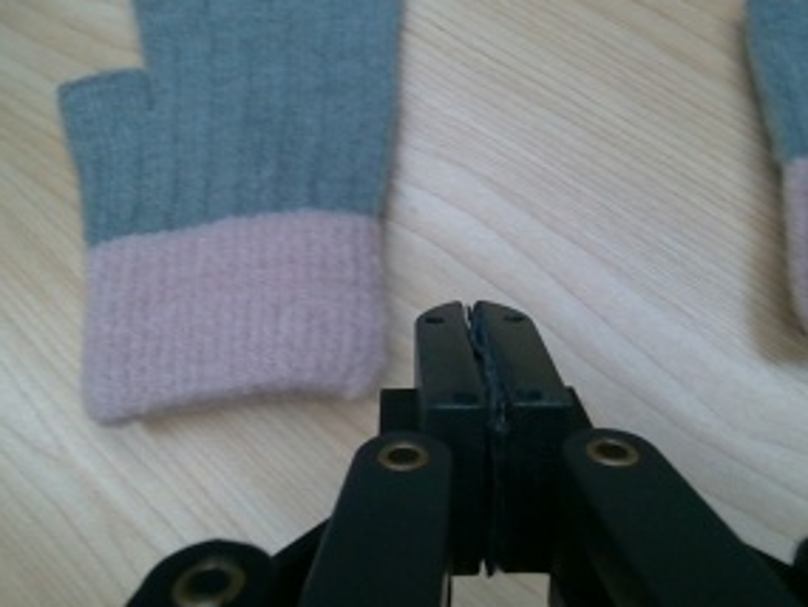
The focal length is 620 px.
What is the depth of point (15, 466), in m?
0.17
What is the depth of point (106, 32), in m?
0.21
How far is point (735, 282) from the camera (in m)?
0.18
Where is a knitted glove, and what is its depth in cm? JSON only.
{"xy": [231, 140], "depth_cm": 19.0}
